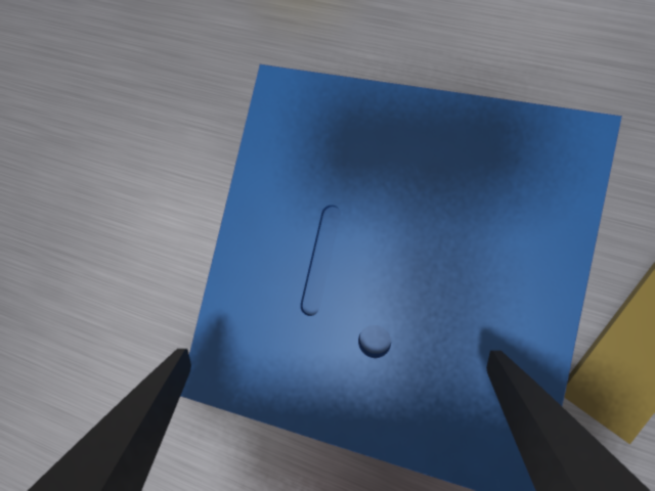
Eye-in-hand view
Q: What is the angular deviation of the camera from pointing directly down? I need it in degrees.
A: 10°
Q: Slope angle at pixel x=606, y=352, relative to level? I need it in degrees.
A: 0°
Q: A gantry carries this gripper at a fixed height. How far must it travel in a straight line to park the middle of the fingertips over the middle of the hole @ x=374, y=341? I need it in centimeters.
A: 1.1 centimeters
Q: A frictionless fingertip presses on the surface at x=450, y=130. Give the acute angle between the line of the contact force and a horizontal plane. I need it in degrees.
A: 90°
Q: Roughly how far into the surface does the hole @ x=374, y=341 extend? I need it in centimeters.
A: 0.9 centimeters
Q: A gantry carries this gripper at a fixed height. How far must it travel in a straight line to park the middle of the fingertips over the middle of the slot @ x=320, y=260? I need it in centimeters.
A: 3.3 centimeters
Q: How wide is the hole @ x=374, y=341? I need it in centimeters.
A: 1.2 centimeters
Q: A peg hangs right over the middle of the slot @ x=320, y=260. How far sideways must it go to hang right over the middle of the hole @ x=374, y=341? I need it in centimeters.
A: 3.6 centimeters
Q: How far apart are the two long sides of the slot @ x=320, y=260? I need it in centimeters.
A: 0.8 centimeters
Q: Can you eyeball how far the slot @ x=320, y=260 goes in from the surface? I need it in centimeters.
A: 0.4 centimeters
